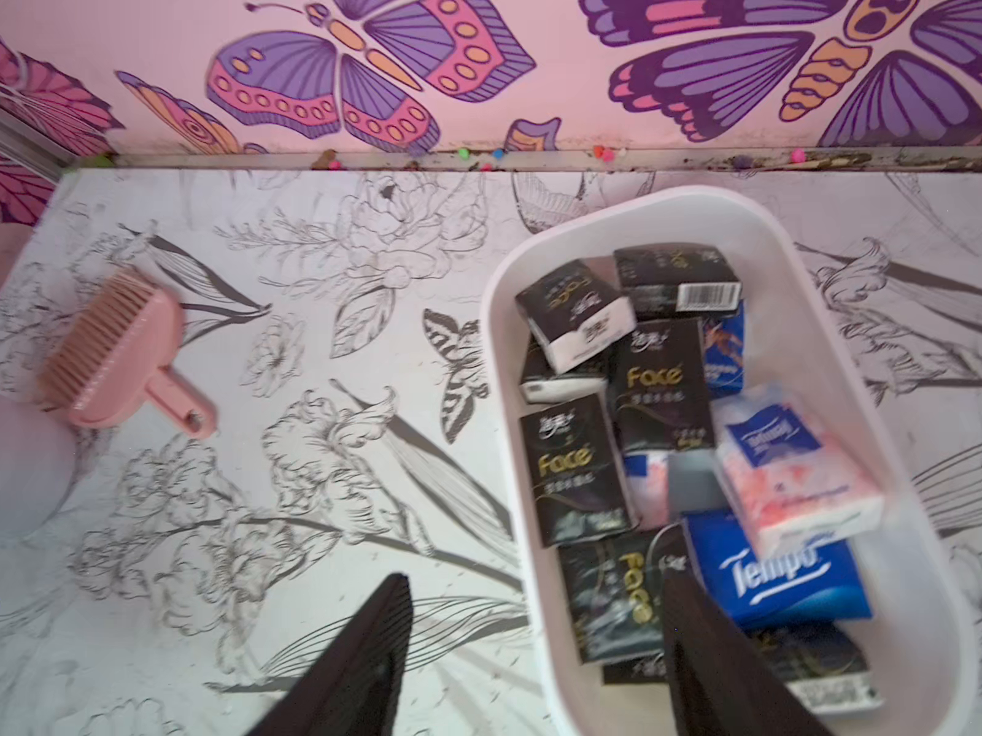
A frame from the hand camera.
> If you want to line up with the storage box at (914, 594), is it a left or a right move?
Right
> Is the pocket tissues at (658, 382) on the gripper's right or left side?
Right
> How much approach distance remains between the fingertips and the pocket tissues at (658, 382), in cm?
About 12.1 cm
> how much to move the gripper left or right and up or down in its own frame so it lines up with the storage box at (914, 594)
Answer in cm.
15.0 cm right / 6.3 cm down
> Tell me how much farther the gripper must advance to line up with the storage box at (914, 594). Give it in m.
About 0.047 m
